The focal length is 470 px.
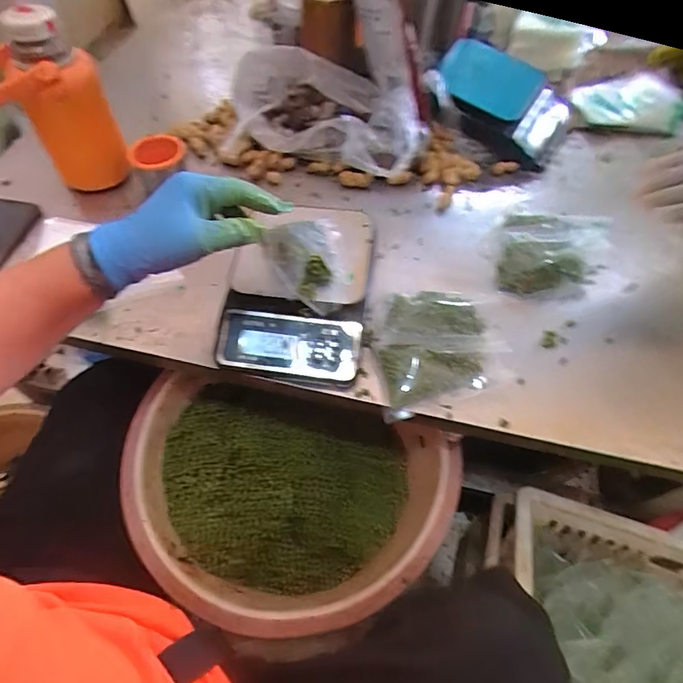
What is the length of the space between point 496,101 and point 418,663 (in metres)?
0.74

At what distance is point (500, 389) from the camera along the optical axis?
468 mm

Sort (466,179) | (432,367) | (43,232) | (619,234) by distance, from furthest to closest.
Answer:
(466,179), (43,232), (619,234), (432,367)

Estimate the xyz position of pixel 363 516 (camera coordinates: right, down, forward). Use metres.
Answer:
(0.028, 0.229, 0.608)

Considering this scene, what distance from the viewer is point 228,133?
706 mm

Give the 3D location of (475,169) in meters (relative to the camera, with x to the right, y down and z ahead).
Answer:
(0.197, -0.253, 0.683)

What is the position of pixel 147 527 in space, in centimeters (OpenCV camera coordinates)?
(-20.3, 19.4, 48.6)

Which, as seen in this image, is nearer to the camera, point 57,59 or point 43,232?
point 57,59

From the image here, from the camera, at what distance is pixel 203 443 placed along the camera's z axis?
0.57 metres

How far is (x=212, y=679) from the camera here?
1.158 ft

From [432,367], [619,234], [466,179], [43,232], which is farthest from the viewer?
[466,179]

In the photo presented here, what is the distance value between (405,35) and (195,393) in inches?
20.31

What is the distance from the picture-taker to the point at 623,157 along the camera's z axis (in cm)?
71.8

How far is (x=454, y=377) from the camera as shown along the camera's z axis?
1.527ft

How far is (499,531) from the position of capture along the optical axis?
61.0cm

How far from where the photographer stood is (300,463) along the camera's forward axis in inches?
23.97

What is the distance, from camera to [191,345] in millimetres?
500

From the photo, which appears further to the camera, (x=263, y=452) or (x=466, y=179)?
(x=466, y=179)

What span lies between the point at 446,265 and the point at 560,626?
0.42 meters

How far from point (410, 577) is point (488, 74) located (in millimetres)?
739

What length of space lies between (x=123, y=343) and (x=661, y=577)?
0.69 meters

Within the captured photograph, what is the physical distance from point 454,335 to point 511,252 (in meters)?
0.16

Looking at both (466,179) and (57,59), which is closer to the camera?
(57,59)
